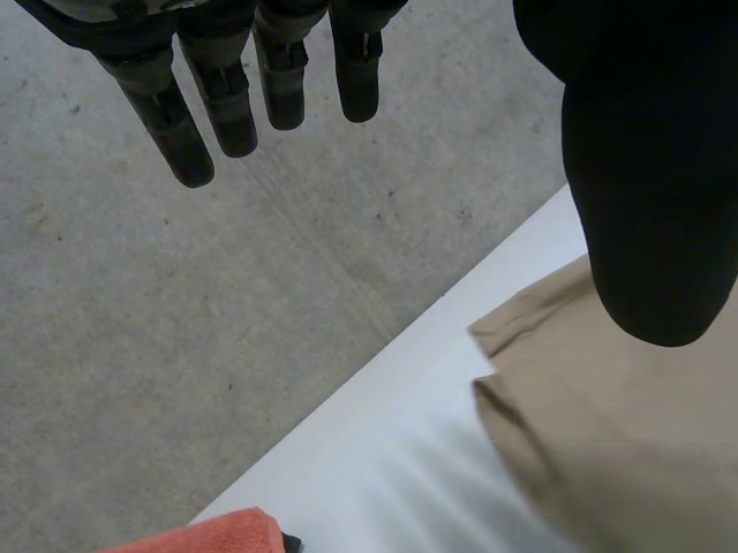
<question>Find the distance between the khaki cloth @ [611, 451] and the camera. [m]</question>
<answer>0.237 m</answer>
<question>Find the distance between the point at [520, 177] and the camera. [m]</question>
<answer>0.735 m</answer>
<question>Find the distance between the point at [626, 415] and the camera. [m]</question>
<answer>0.250 m</answer>
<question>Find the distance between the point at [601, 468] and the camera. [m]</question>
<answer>0.232 m</answer>
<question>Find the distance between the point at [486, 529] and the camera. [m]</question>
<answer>0.246 m</answer>
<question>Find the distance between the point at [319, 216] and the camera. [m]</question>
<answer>0.639 m</answer>
